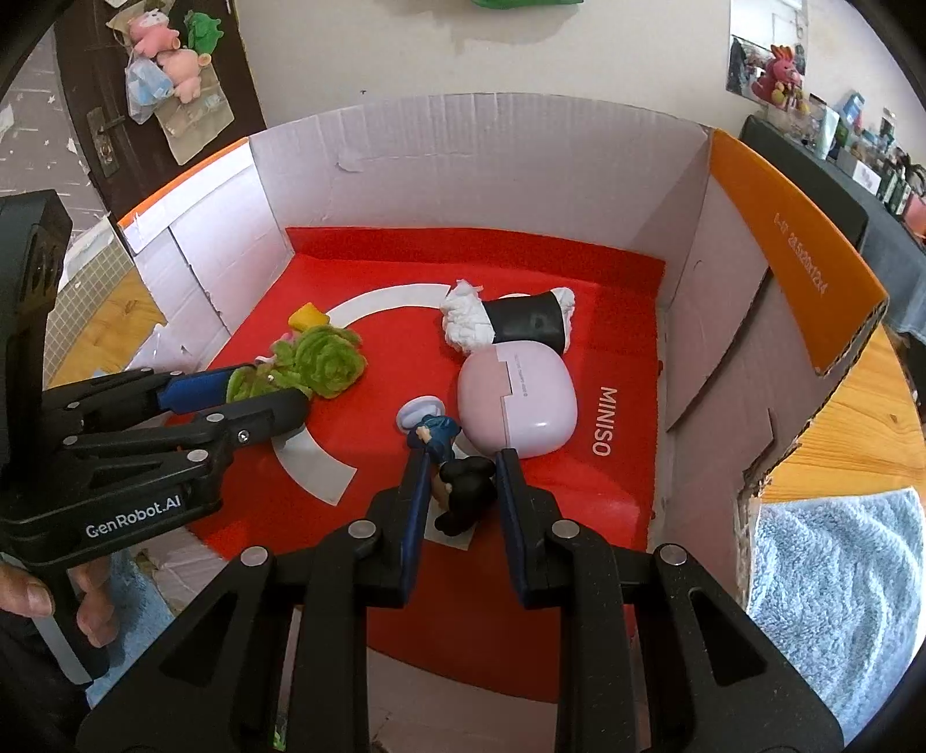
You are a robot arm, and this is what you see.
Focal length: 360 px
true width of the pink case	4.4 centimetres
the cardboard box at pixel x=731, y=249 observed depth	9.7 centimetres
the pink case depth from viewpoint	12.8 centimetres
